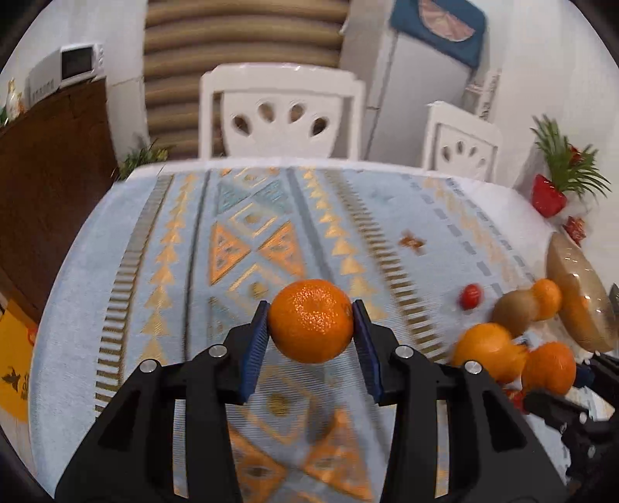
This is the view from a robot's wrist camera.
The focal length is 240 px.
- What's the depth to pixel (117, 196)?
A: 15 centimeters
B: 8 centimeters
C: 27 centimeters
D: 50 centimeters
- C: 27 centimeters
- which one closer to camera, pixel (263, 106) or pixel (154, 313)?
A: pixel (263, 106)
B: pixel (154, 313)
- B: pixel (154, 313)
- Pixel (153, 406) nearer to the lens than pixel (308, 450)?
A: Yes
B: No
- A: Yes
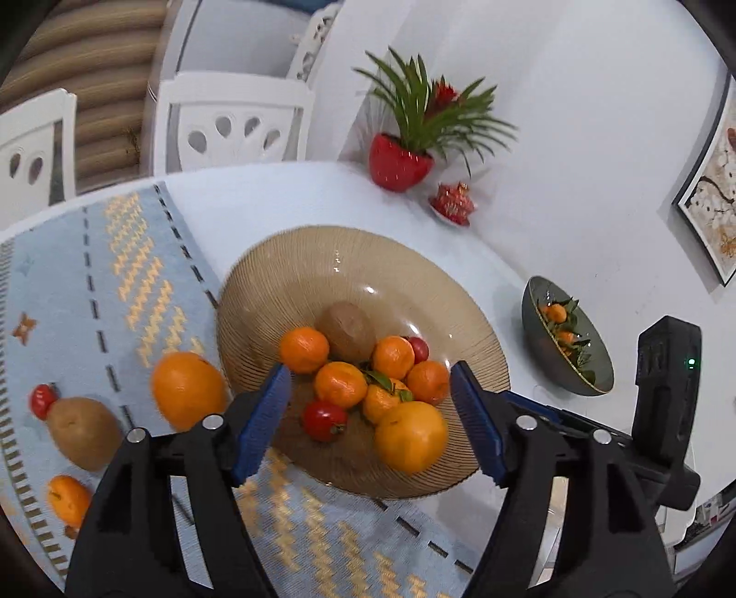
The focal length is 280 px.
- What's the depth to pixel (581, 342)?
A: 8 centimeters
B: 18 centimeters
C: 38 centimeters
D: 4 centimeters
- C: 38 centimeters
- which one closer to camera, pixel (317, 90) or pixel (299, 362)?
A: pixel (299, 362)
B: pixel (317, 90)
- A: pixel (299, 362)
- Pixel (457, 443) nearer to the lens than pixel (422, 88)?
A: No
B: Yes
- B: Yes
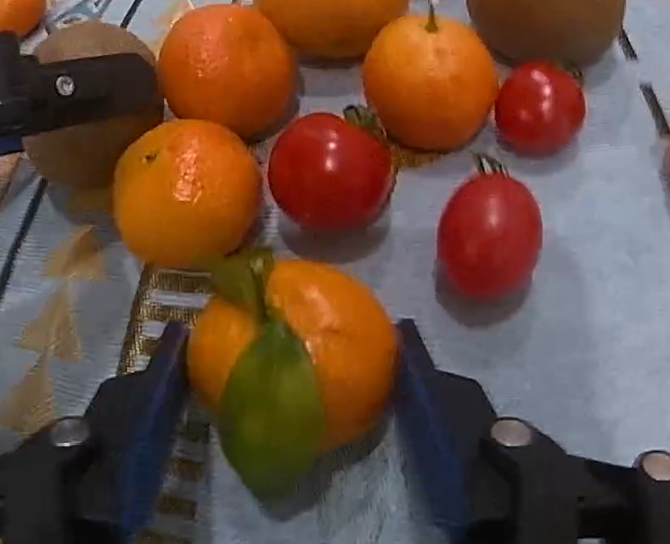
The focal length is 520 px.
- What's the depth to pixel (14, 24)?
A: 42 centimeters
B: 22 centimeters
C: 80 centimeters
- B: 22 centimeters
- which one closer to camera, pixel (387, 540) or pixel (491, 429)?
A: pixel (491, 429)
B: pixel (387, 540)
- A: pixel (491, 429)
